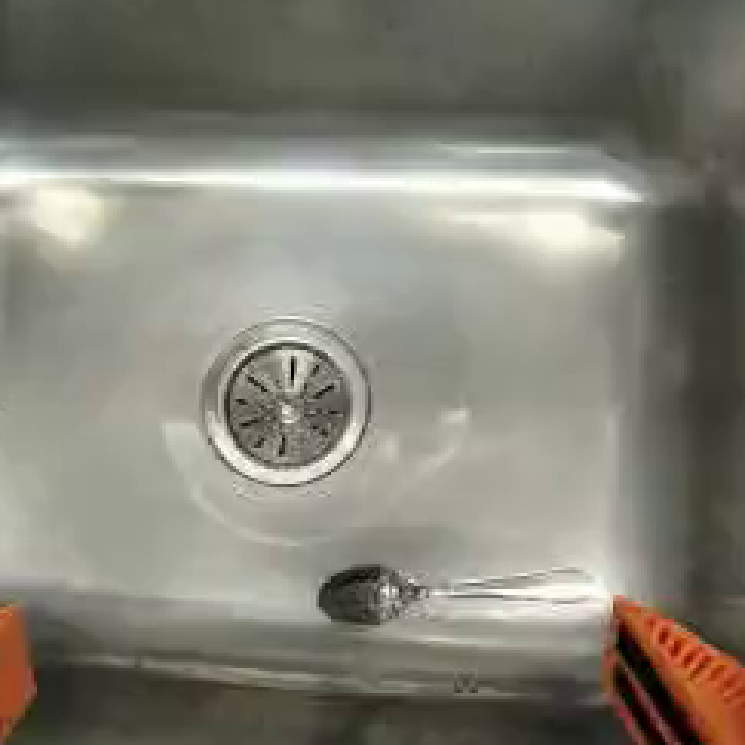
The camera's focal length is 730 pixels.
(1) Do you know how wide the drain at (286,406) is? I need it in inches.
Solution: 4
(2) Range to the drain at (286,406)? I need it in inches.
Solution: 19
